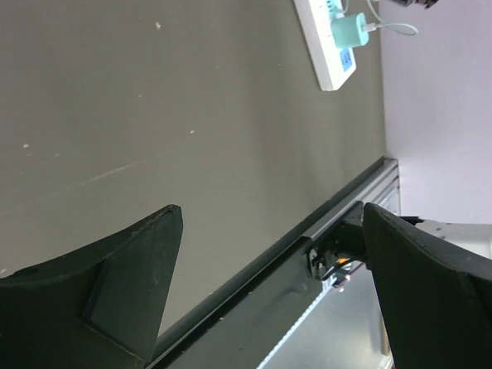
Prompt: Is the statement 'the teal plug is to the right of the gripper, as the camera sees it' false or true?
Response: True.

Prompt: Would shoving the teal plug rightward bring it closer to the middle of the picture?
Response: No.

Prompt: If the gripper must avoid moving toward the power strip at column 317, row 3, should it shift left or right in the camera image?
Response: Left.

